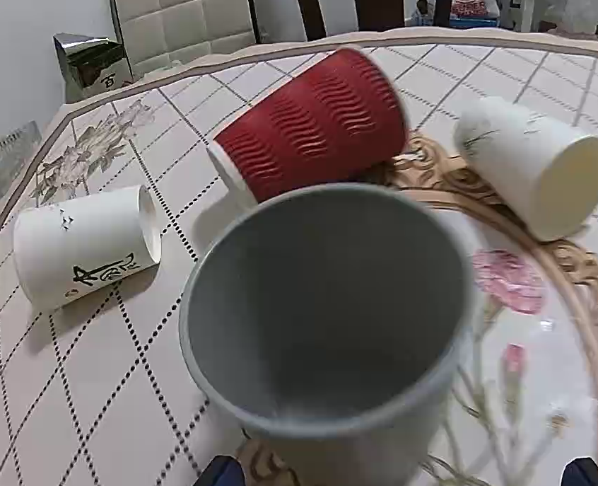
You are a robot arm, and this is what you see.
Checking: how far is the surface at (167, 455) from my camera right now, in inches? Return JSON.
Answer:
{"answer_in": 7.7}
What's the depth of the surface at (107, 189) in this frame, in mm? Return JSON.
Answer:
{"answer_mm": 369}
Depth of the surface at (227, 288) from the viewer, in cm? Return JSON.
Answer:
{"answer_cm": 14.2}
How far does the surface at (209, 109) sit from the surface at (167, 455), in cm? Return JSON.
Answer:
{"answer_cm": 33.2}
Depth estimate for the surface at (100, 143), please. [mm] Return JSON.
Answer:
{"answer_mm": 443}
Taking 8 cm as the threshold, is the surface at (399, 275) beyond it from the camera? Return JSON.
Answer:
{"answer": true}
